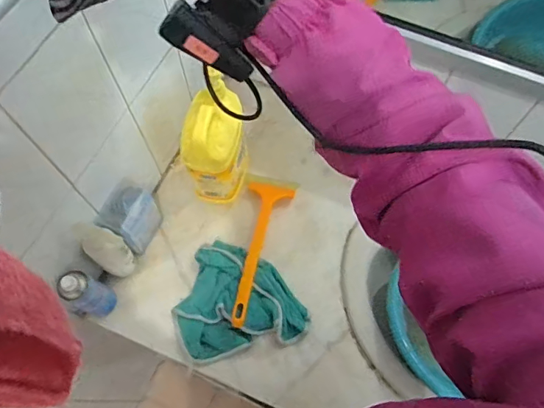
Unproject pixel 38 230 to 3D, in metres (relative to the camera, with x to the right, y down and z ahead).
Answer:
(-0.323, 0.036, 0.643)

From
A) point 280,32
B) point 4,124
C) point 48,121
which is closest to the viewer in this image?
point 280,32

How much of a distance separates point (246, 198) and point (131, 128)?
0.849 ft

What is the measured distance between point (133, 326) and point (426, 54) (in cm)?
70.1

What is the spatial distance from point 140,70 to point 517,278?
2.036 feet

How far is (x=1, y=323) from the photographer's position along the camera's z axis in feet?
1.23

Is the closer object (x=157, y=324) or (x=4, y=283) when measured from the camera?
(x=4, y=283)

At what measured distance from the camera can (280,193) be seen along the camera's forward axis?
870mm

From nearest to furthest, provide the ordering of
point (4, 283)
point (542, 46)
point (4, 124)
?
1. point (4, 283)
2. point (4, 124)
3. point (542, 46)

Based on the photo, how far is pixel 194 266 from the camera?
0.85 m

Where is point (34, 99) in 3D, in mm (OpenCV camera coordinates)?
(-272, -121, 535)

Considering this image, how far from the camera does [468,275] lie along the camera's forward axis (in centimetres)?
23.5

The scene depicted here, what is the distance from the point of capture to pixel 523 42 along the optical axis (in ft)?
3.69

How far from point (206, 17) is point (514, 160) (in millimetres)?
230

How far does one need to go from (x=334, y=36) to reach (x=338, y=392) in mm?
642

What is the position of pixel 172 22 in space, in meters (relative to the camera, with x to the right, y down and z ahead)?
(-0.070, -0.129, 0.326)

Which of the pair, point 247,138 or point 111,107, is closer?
point 111,107

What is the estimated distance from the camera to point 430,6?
1.11m

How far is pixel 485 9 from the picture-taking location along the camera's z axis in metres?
1.16

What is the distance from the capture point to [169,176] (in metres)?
0.94

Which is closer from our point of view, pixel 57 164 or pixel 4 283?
pixel 4 283

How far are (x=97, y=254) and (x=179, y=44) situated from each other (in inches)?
19.38

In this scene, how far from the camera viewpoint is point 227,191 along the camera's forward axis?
32.60 inches
